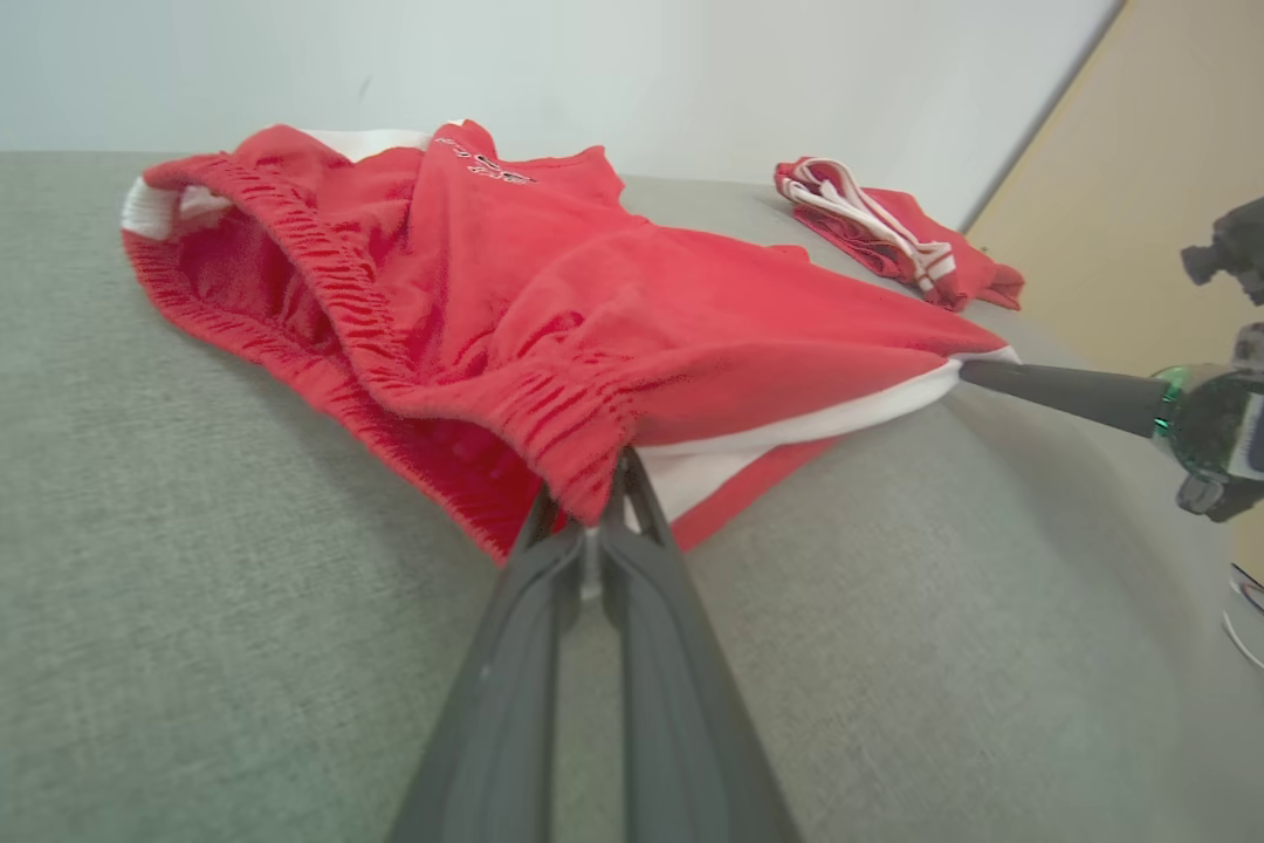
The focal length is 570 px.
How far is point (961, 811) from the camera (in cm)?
15.7
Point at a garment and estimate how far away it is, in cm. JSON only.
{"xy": [871, 220], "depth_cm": 43.1}
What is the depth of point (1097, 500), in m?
0.310
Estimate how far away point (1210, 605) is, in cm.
28.0
